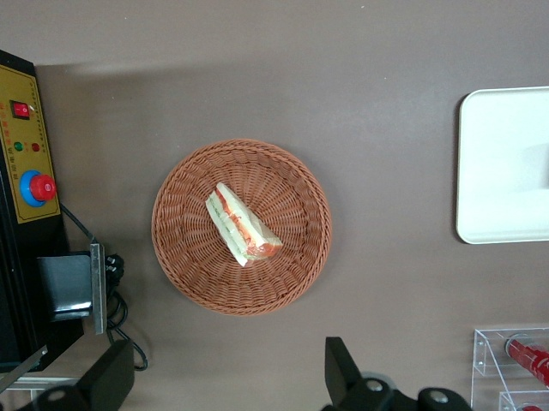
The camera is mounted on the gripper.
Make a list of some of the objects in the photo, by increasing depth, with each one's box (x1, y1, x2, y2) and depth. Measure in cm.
sandwich: [206, 182, 282, 266]; 48.0 cm
black yellow control box: [0, 51, 83, 372]; 49.6 cm
red soda can: [505, 334, 549, 386]; 55.3 cm
brown wicker basket: [152, 140, 331, 316]; 57.0 cm
white tray: [456, 86, 549, 244]; 57.5 cm
clear acrylic rack: [471, 328, 549, 411]; 62.1 cm

